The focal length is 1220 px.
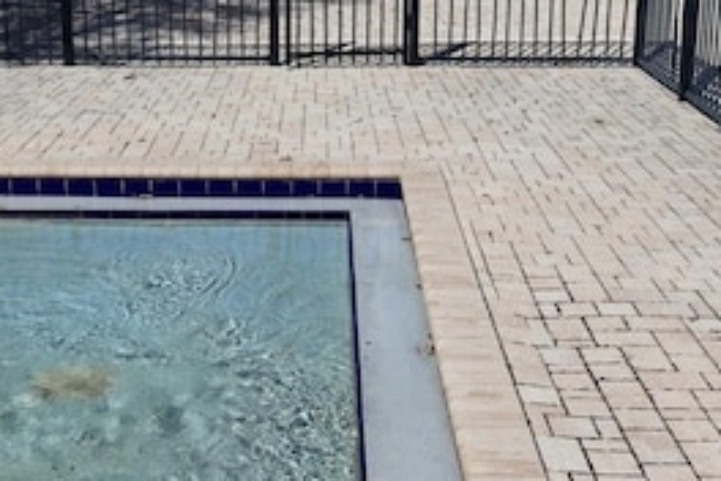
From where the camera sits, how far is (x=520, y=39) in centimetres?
1247

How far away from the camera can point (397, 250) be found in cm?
641

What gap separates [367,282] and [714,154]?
125 inches

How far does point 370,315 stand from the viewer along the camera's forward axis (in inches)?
218

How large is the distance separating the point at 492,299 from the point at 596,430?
1282mm

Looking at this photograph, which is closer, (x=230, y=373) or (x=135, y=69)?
(x=230, y=373)

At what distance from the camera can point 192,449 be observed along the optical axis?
15.0 feet

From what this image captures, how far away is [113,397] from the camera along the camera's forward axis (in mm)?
4985

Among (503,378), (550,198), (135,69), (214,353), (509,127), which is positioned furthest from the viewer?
(135,69)

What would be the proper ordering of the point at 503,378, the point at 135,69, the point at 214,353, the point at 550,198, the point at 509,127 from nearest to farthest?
the point at 503,378
the point at 214,353
the point at 550,198
the point at 509,127
the point at 135,69

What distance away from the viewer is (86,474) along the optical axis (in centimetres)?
436

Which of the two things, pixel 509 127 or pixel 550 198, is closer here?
pixel 550 198

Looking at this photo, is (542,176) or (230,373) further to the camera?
(542,176)

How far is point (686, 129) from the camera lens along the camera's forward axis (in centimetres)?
873

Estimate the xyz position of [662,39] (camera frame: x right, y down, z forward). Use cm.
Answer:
(264, -177, 1073)

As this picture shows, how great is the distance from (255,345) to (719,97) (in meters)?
4.85

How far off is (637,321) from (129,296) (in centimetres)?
250

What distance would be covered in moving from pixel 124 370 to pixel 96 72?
600 centimetres

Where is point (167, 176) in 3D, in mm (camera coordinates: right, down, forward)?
(-1164, -389, 7306)

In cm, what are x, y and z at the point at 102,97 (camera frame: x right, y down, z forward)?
(-207, -115, 966)

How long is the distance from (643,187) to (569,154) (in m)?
0.84

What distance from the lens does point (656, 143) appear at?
8.30 meters

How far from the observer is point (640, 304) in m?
5.34
